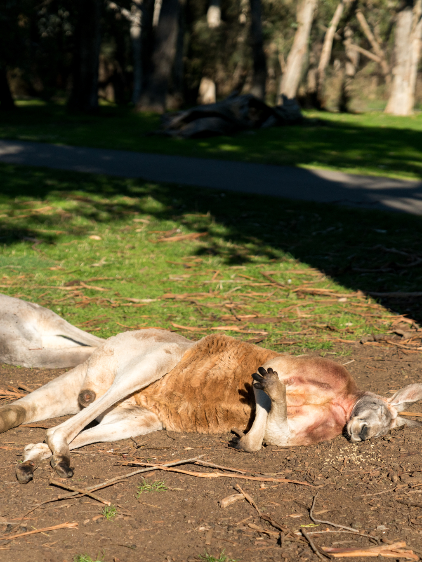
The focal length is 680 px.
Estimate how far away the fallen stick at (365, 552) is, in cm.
268.8
